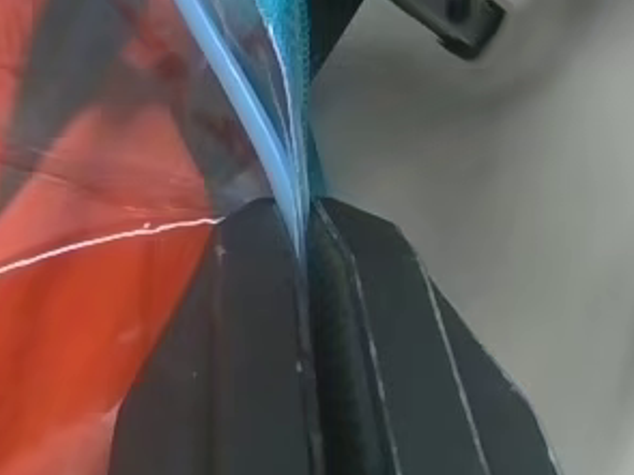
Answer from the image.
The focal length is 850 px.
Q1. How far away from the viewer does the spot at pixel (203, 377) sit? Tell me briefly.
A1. From the viewpoint of this photo, the spot at pixel (203, 377) is 6.5 centimetres away.

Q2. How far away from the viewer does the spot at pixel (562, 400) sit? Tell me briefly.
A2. From the viewpoint of this photo, the spot at pixel (562, 400) is 16.2 centimetres away.

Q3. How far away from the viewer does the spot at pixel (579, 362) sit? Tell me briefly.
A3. From the viewpoint of this photo, the spot at pixel (579, 362) is 16.5 centimetres away.

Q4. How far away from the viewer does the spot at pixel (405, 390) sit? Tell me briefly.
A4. From the viewpoint of this photo, the spot at pixel (405, 390) is 6.7 centimetres away.

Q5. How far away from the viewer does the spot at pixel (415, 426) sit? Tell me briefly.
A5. From the viewpoint of this photo, the spot at pixel (415, 426) is 6.4 centimetres away.

